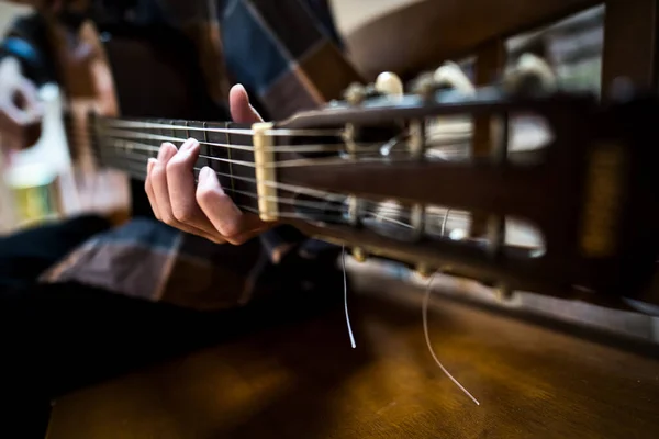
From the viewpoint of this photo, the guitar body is 74.2 centimetres away.
